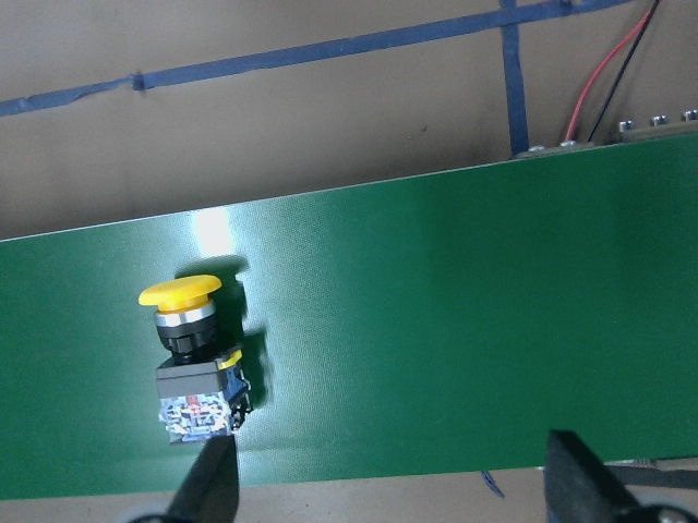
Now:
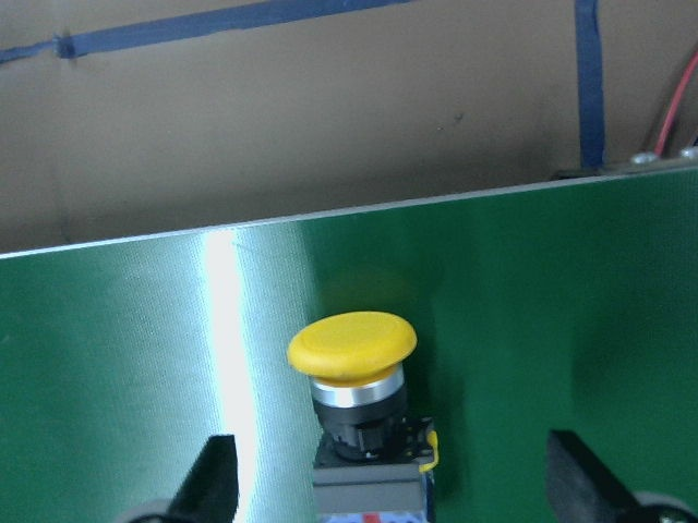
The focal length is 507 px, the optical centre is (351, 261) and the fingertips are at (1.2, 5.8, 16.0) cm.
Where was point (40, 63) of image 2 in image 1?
[119, 94]
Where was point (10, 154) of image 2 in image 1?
[94, 160]
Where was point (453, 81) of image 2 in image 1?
[419, 103]
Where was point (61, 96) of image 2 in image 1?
[134, 118]
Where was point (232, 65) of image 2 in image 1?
[260, 94]
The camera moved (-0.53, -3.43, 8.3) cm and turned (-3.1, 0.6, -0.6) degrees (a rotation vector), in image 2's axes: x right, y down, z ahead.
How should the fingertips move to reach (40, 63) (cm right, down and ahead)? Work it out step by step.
Match in image 1: (119, 94)
Lens distortion: small
With the camera's turn undone = (119, 94) rotated by (3.1, -0.6, 0.6) degrees = (110, 60)
Parallax in x = 110 - 40 = 70 px
Pixels from centre = 110 - 351 = -241 px
Depth = (focal length × move right - pixels from centre × move ahead) / parallax = (507 × (-0.53) - (-241) × 8.3) / 70 = (-268.71 - (-2000.3)) / 70 = 1731.59 / 70 = 24.7 cm
Right of the camera = (x - centre x) × depth / focal length = (40 - 351) × 24.7 / 507 = -15.2 cm
Down from the camera = (y - centre y) × depth / focal length = (63 - 261) × 24.7 / 507 = -9.6 cm
Offset = (right, down, depth) - fingertips = (-15.2, -9.6, 24.7) - (1.2, 5.8, 16.0) = (-16.4, -15.4, 8.7) cm
Would the fingertips close on that exact spot? no
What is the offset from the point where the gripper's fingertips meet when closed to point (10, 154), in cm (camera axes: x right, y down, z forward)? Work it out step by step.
Match in image 1: (94, 160)
Lens distortion: small
With the camera's turn undone = (94, 160) rotated by (3.1, -0.6, 0.6) degrees = (85, 128)
Parallax in x = 85 - 10 = 75 px
Pixels from centre = 85 - 351 = -266 px
Depth = (focal length × move right - pixels from centre × move ahead) / parallax = (507 × (-0.53) - (-266) × 8.3) / 75 = (-268.71 - (-2207.8)) / 75 = 1939.09 / 75 = 25.9 cm
Right of the camera = (x - centre x) × depth / focal length = (10 - 351) × 25.9 / 507 = -17.4 cm
Down from the camera = (y - centre y) × depth / focal length = (154 - 261) × 25.9 / 507 = -5.5 cm
Offset = (right, down, depth) - fingertips = (-17.4, -5.5, 25.9) - (1.2, 5.8, 16.0) = (-18.6, -11.3, 9.9) cm
Would the fingertips close on that exact spot? no
